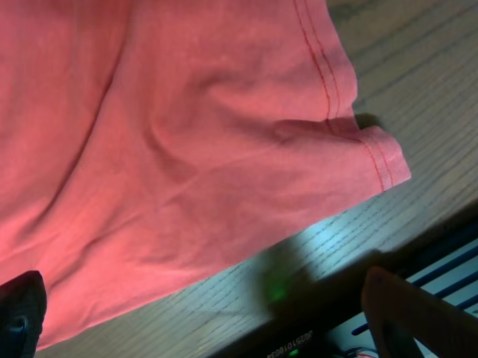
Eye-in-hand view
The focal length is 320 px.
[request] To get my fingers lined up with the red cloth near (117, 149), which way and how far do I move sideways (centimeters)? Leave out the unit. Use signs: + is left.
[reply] 6.1
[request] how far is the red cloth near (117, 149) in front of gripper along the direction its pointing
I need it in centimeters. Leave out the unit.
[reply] 14.6
